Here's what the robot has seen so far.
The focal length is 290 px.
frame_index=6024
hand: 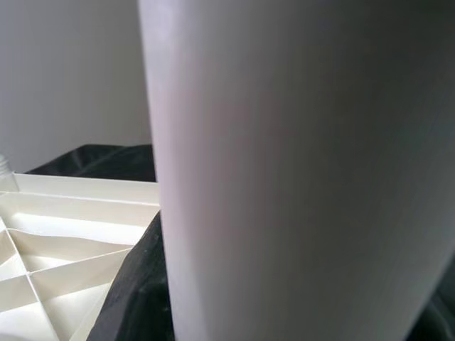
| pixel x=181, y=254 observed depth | 58 mm |
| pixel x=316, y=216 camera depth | 47 mm |
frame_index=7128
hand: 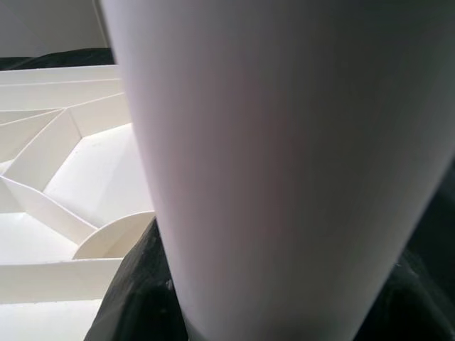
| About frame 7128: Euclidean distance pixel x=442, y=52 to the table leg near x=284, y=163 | 25 mm |
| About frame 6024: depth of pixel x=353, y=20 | 37 mm |
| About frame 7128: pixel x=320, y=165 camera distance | 43 mm |
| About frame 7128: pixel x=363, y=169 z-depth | 45 mm |
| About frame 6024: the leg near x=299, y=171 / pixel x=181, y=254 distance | 30 mm |
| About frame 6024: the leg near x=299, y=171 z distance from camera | 45 mm |
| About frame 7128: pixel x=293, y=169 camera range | 43 mm |
